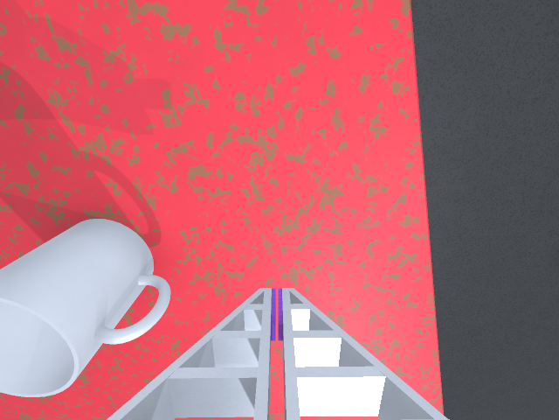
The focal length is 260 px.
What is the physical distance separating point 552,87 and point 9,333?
4.706 feet

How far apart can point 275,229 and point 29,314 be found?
0.740 feet

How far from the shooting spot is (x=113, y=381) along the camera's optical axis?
0.347 m

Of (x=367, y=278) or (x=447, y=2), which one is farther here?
(x=447, y=2)

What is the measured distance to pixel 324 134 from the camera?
0.224m

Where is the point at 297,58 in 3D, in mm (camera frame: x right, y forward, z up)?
(14, 203, 116)

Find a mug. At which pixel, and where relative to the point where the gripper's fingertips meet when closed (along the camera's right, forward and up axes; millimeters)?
(73, 302), offset (-138, 73, -28)

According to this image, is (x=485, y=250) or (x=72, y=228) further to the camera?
(x=485, y=250)

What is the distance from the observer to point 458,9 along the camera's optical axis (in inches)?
32.45

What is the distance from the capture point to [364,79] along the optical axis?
0.683 ft

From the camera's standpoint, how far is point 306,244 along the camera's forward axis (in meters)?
0.265

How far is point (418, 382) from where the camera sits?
0.339m

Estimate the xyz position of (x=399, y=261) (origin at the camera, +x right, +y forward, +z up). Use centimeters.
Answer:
(12.3, 27.1, -5.2)

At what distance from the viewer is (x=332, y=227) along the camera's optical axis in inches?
10.14

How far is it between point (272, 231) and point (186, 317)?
14.9cm

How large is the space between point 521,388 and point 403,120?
81.22 inches

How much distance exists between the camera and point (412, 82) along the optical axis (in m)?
0.209

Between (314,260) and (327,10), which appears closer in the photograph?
(327,10)
